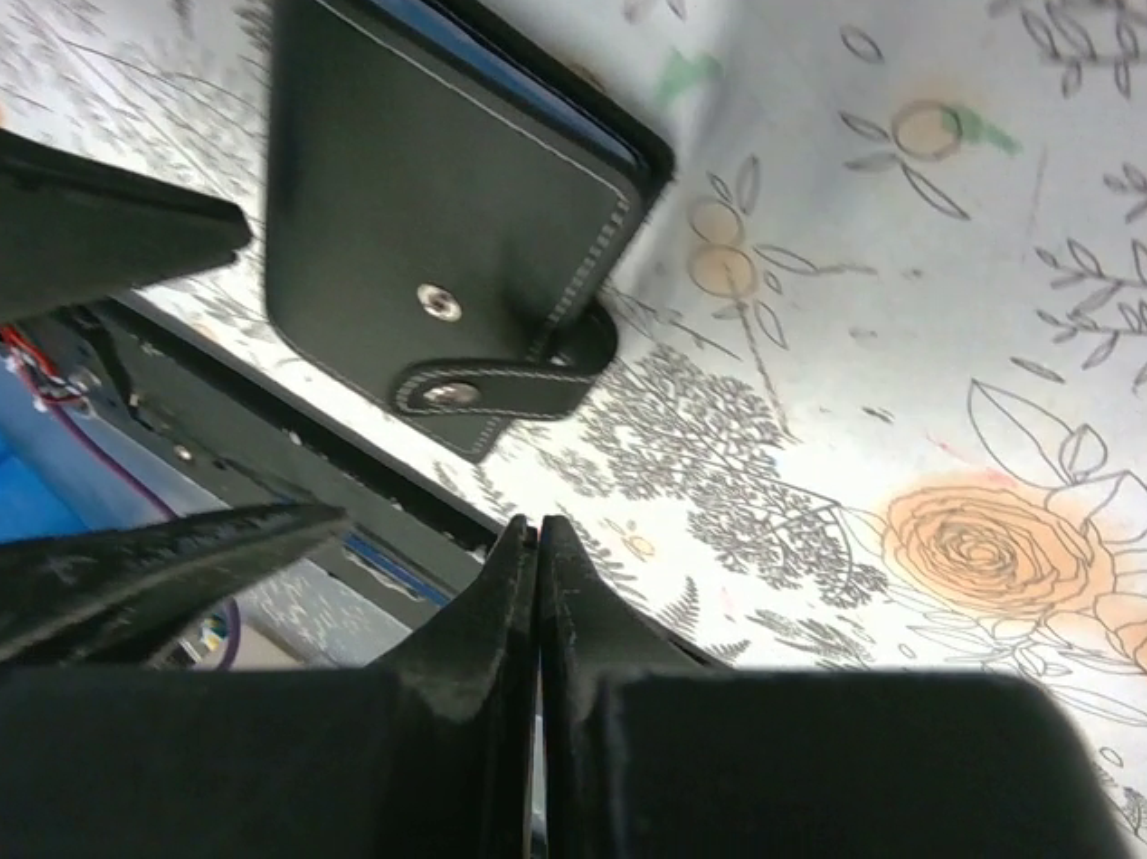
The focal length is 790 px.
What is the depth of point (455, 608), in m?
0.099
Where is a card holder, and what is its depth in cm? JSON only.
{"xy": [471, 179], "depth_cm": 13.3}
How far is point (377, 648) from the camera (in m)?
0.465
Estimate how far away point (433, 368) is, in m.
0.148
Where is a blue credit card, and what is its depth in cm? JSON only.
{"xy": [460, 40], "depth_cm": 12.4}
